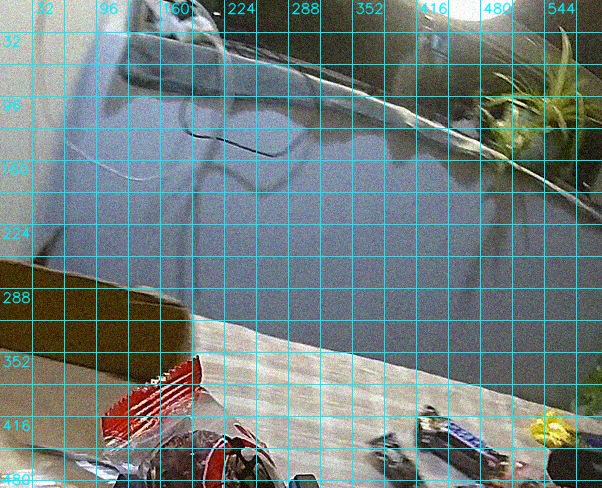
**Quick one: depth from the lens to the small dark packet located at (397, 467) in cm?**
28.9

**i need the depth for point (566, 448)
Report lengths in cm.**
16.8

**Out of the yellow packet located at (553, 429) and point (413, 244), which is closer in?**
yellow packet located at (553, 429)

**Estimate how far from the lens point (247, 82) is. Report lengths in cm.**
68.3

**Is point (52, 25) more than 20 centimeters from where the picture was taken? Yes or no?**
Yes.

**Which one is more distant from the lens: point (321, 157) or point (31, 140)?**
point (321, 157)

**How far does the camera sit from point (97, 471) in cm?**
21.1

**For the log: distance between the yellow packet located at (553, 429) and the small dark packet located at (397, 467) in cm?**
13.2

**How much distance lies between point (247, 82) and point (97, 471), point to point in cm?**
58.9

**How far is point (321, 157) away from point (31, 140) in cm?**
41.6

